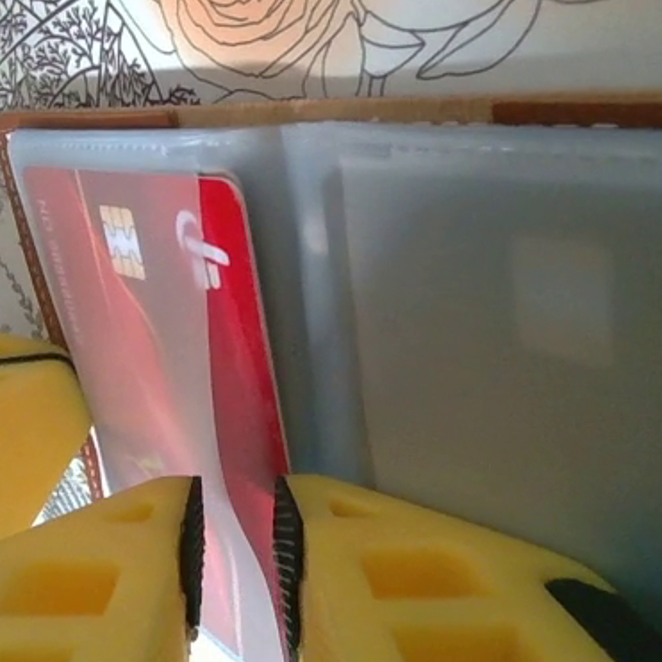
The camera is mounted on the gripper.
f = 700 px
Check the distance from my fingertips to the red card @ (177, 384). I need it in centimetres. -> 1.9 centimeters
